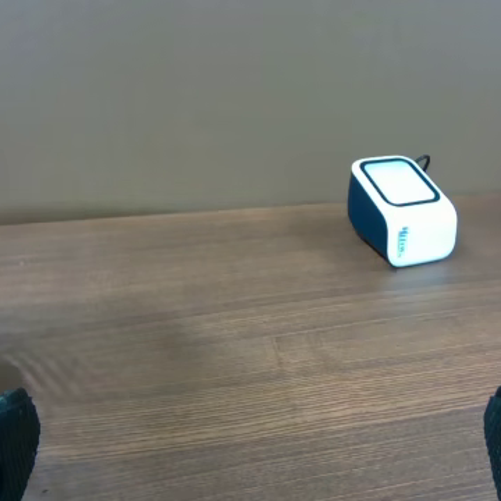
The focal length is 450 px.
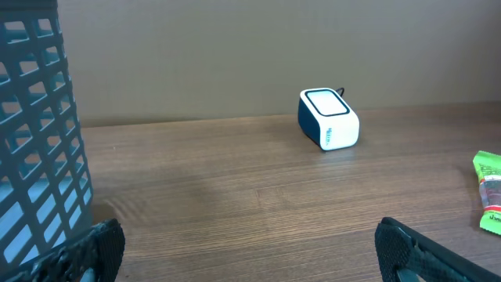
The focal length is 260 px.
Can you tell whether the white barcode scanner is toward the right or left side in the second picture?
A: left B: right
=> B
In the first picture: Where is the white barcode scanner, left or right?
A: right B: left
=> A
